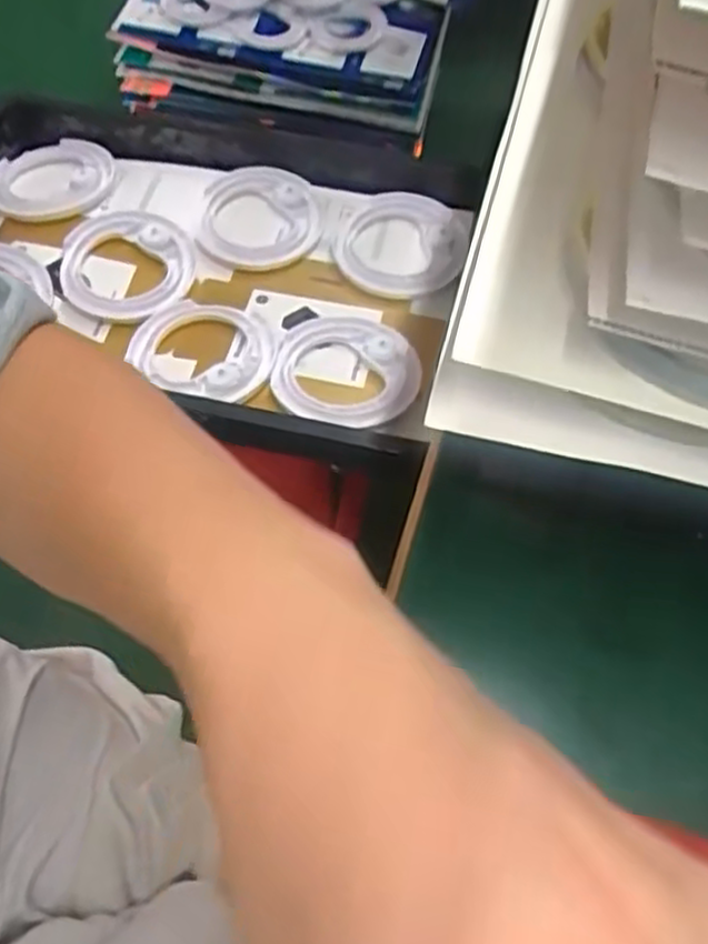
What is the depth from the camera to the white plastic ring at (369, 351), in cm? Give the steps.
Opposite edges: (270, 373), (421, 373)
Physical size parallel to the image plane ≈ 13.4 cm
Size in pixels = 421 - 270 = 151 px
Focal length ≈ 780 px
Depth = focal length * physical size / size in pixels = 780 * 13.4 / 151 = 69.2 cm
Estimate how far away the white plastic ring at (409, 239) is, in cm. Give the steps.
Opposite edges: (332, 245), (468, 245)
Physical size parallel to the image plane ≈ 13.9 cm
Size in pixels = 468 - 332 = 136 px
Depth = focal length * physical size / size in pixels = 780 * 13.9 / 136 = 79.7 cm
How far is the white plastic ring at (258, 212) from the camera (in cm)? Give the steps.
Opposite edges: (198, 230), (321, 230)
Physical size parallel to the image plane ≈ 12.8 cm
Size in pixels = 321 - 198 = 123 px
Depth = focal length * physical size / size in pixels = 780 * 12.8 / 123 = 81.2 cm
